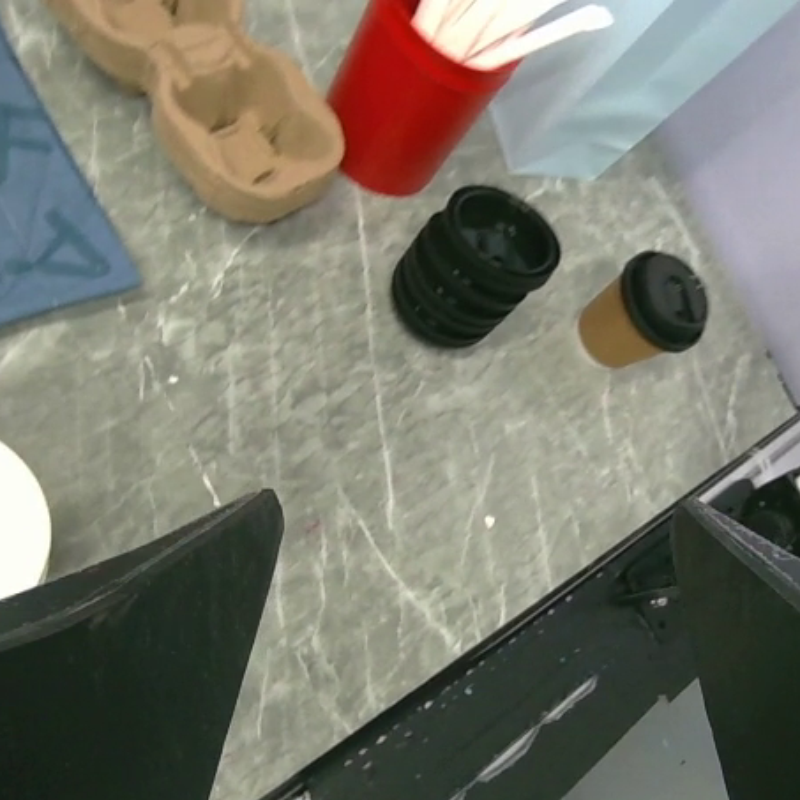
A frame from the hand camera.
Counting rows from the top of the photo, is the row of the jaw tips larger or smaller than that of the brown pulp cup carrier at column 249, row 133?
larger
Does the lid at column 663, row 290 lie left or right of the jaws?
right
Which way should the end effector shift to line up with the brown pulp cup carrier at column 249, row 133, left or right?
left
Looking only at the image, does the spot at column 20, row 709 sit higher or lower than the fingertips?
lower
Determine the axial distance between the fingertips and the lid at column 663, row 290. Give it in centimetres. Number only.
36.1
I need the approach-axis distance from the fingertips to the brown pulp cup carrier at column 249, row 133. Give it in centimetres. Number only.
39.2
